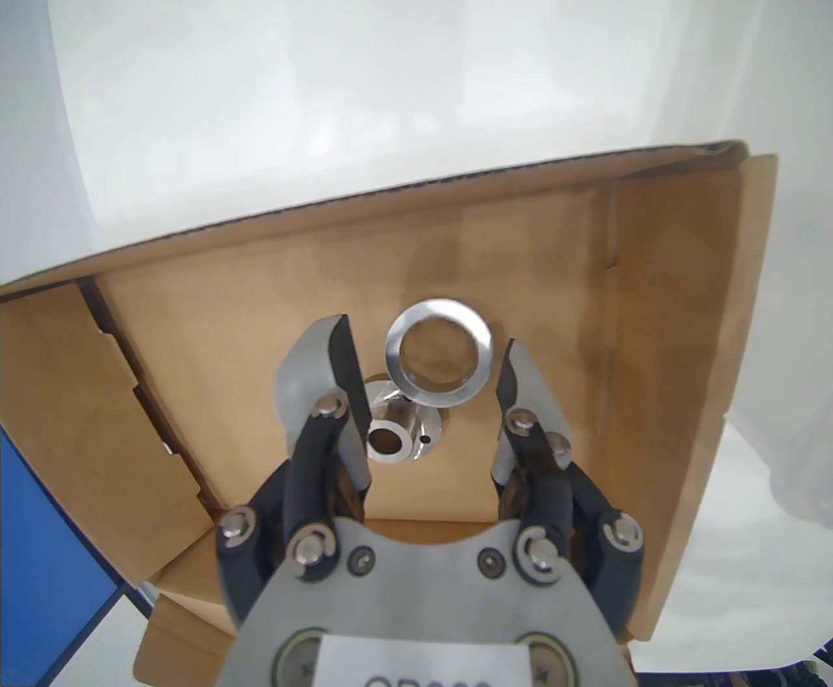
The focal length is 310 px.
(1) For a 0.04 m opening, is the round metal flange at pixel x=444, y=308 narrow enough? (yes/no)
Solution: no
